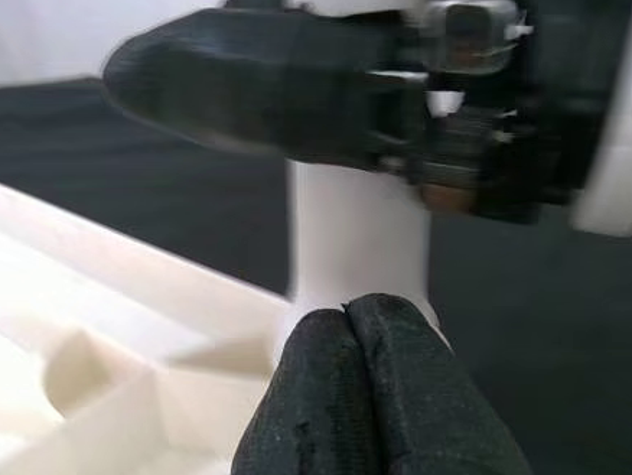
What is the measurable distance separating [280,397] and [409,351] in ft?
0.056

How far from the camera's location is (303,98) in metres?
0.114

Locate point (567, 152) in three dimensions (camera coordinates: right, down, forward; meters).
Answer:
(0.045, -0.015, 0.106)

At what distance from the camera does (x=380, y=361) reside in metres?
0.074

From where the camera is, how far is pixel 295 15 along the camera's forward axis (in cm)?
11.7

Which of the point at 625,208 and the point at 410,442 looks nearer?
the point at 410,442

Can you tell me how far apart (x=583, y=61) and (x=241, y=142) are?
2.54 inches

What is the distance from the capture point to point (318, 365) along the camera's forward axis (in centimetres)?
7.3

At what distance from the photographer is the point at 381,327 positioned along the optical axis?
0.264 ft

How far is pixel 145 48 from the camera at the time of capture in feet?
0.403

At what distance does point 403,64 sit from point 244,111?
0.035 meters

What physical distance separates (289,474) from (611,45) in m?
0.084

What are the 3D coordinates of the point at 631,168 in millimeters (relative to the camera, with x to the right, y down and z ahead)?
(54, -12, 102)

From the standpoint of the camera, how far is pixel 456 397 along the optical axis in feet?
0.218

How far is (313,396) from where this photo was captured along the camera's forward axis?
68 mm

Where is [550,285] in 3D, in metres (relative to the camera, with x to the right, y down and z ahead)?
(0.131, 0.027, 0.331)

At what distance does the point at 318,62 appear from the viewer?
0.383 ft

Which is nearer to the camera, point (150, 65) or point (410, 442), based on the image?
point (410, 442)

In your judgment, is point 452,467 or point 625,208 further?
point 625,208

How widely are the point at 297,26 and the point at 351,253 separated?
5.0cm

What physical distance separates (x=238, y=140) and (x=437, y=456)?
8.1 centimetres
